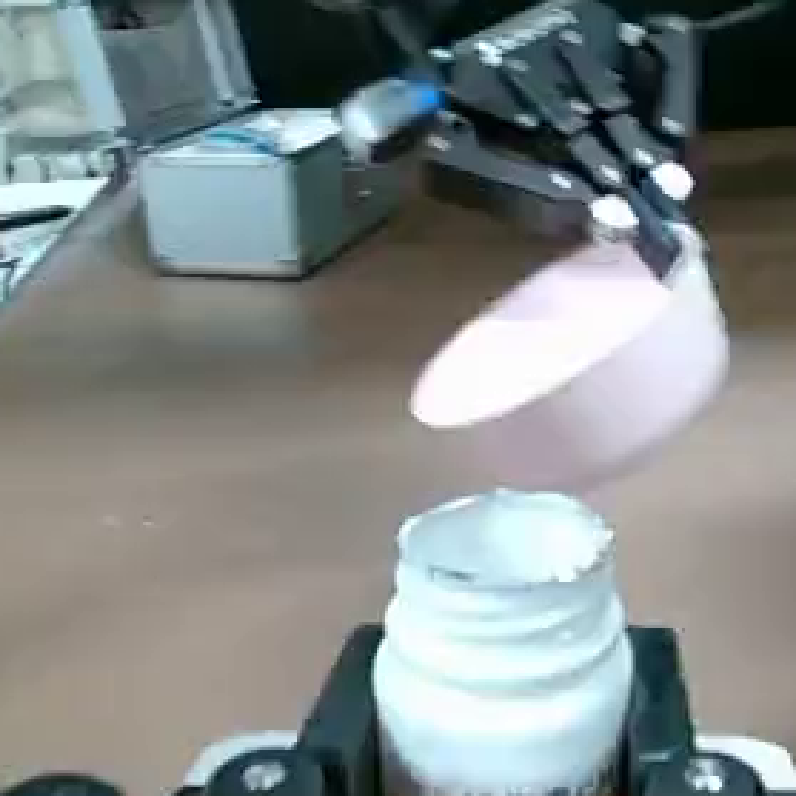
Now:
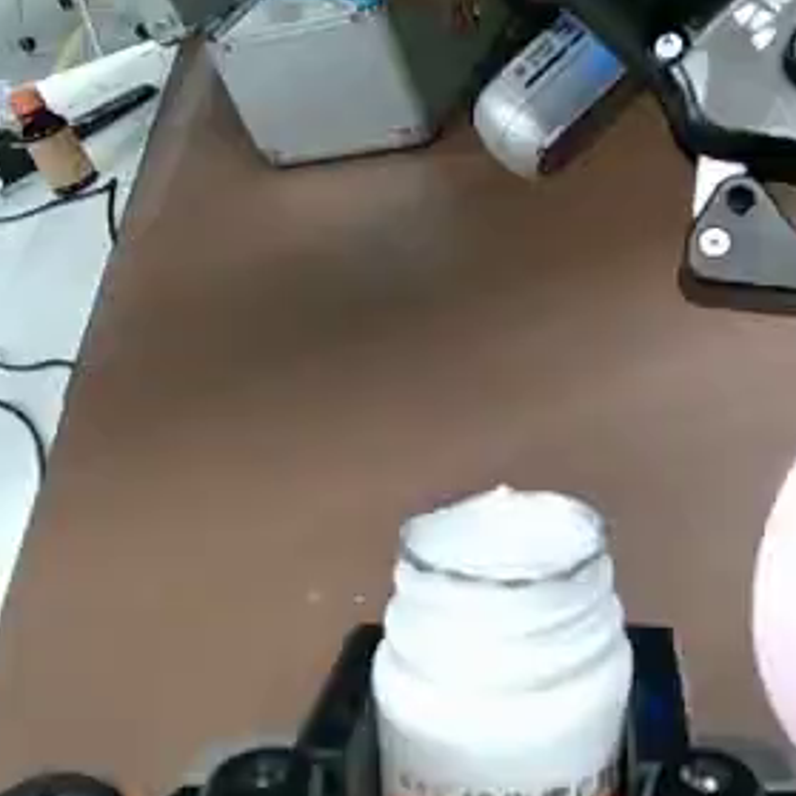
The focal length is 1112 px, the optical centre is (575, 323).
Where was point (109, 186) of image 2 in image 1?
[10, 264]
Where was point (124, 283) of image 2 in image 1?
[6, 321]
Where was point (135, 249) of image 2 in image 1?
[23, 302]
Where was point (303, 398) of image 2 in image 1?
[142, 409]
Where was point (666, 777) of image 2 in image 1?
on the gripper
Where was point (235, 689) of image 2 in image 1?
[27, 564]
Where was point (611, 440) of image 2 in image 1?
[381, 461]
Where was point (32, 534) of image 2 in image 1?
out of view
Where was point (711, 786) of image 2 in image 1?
on the gripper
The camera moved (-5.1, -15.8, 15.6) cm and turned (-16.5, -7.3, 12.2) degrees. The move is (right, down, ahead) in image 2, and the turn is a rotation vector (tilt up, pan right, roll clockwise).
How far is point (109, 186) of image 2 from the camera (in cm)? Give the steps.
In image 1: (10, 264)
Lens distortion: small
Without the rotation = (10, 264) rotated by (16.5, 7.3, -12.2) degrees = (125, 52)
Disparity in y = 52 − 186 = -134 px
Pixels from centre = 52 − 323 = -271 px
Depth = (focal length × move down − pixels from centre × move ahead) ÷ disparity = (1112 × (-15.8) − (-271) × 15.6) ÷ (-134) = (-17569.6 − (-4227.6)) ÷ (-134) = -13342 ÷ (-134) = 99.6 cm
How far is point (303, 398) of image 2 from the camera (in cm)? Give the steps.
In image 1: (142, 409)
Lens distortion: small
Without the rotation = (142, 409) rotated by (16.5, 7.3, -12.2) degrees = (288, 163)
Disparity in y = 163 − 398 = -235 px
Pixels from centre = 163 − 323 = -160 px
Depth = (focal length × move down − pixels from centre × move ahead) ÷ disparity = (1112 × (-15.8) − (-160) × 15.6) ÷ (-235) = (-17569.6 − (-2496)) ÷ (-235) = -15073.6 ÷ (-235) = 64.1 cm
